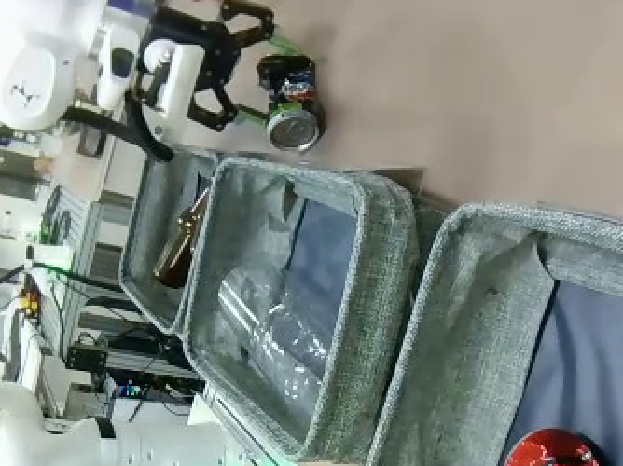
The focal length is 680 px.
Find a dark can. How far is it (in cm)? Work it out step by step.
Pixel: (295, 127)
Edges: (268, 106), (318, 98)
Size in the image = sqrt((318 - 268)**2 + (106 - 98)**2) = 51 px
Physical size ~ 5.7 cm
Depth = focal length * physical size / size in the image = 680 * 5.7 / 51 = 76.0 cm
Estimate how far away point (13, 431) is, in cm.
92.2
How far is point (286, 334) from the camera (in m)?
0.704
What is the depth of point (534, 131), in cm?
45.4
